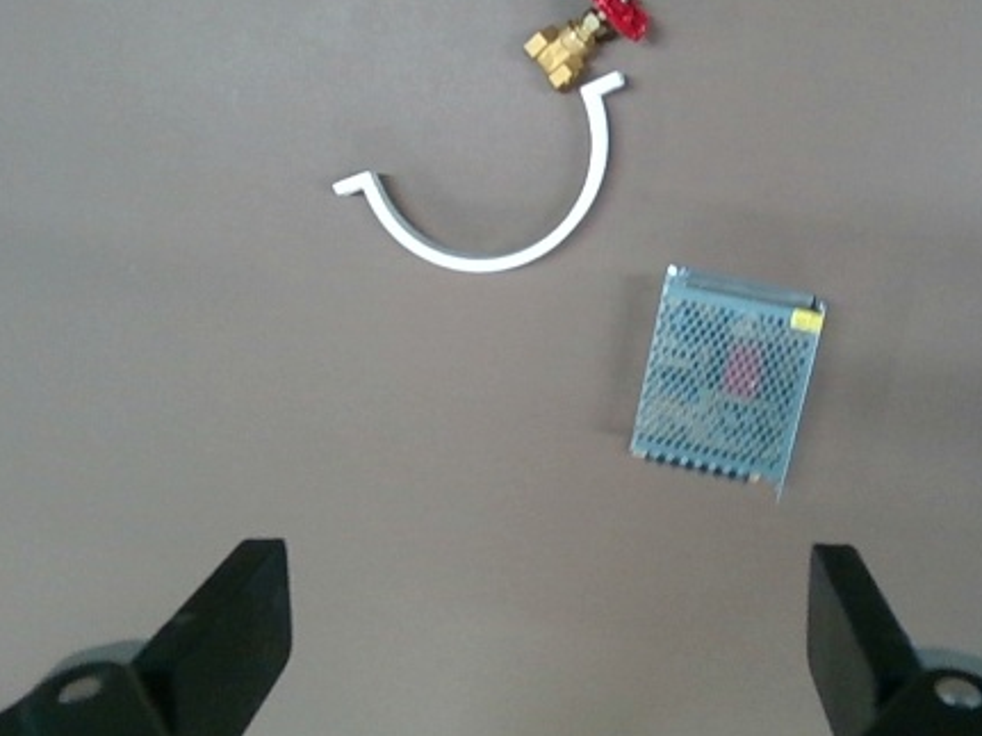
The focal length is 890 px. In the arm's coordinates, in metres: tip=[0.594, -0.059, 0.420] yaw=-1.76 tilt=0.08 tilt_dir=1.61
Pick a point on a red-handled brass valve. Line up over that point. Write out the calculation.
Red-handled brass valve: at (559, 48)
Spot straight below the gripper: (640, 283)
Error right in the picture ≈ -0.047 m
Error up in the picture ≈ 0.150 m
Picture right, in the arm's axes = (cos(yaw), sin(yaw)) = (cos(-1.76), sin(-1.76)) = (-0.188, -0.982)
Picture up, in the arm's axes = (-sin(yaw), cos(yaw)) = (0.982, -0.188)
Move = error right × picture right + error up × picture up = -0.047 × (-0.188, -0.982) + 0.150 × (0.982, -0.188) = (0.156, 0.018) m
Target = tip + move = (0.594, -0.059) + (0.156, 0.018) = (0.750, -0.041) m
Length of the move = √(0.156² + 0.018²) = 0.157 m
Lined up already (within 0.02 m)? 0.157 ≥ 0.02, so no
